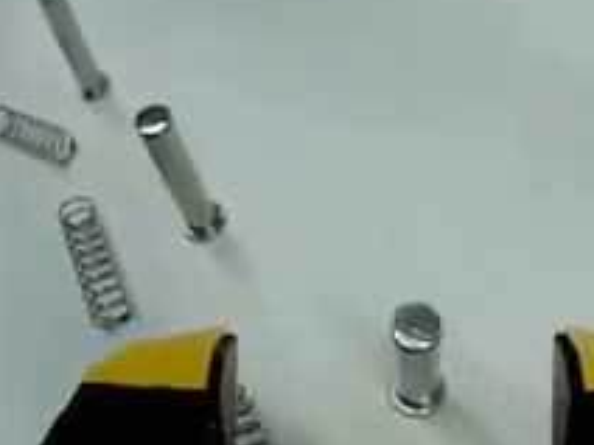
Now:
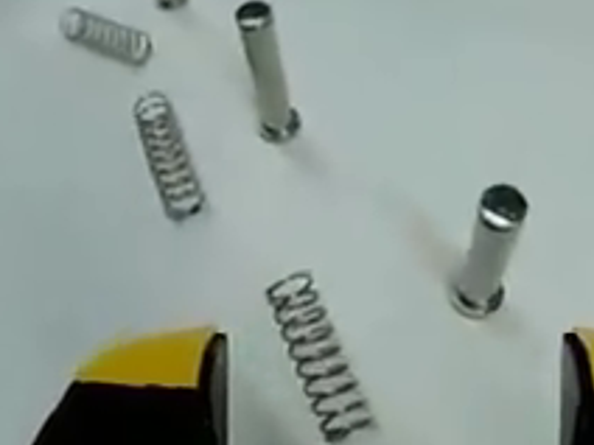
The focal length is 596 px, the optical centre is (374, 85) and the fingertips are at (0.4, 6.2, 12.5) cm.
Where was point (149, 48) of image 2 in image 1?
[73, 147]
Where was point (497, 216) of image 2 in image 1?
[411, 339]
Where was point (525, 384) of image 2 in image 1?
out of view
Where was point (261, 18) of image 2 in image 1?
[163, 122]
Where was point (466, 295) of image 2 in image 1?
[405, 396]
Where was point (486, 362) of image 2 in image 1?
out of view
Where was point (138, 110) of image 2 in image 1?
[64, 214]
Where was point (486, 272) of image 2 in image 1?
[419, 380]
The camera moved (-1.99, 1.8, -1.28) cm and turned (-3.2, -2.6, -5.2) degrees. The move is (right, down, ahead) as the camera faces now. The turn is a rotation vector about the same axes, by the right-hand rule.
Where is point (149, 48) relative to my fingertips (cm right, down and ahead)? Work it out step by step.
Match in image 1: (73, 147)
Lens distortion: too large to triangulate
Estimated depth ≈ 25.1 cm
Right of the camera ≈ -10.0 cm
Down from the camera ≈ -1.6 cm
From the fingertips = (right, down, depth) − fingertips = (-10.0, -1.6, 25.1) − (0.4, 6.2, 12.5) = (-10.4, -7.8, 12.6) cm
Is that point where the fingertips would close? no
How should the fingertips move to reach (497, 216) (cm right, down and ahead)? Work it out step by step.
Match in image 1: (411, 339)
Lens distortion: too large to triangulate
Estimated depth ≈ 13.4 cm
Right of the camera ≈ 2.8 cm
Down from the camera ≈ 3.1 cm
From the fingertips = (right, down, depth) − fingertips = (2.8, 3.1, 13.4) − (0.4, 6.2, 12.5) = (2.4, -3.1, 0.9) cm
Is that point where the fingertips would close? no
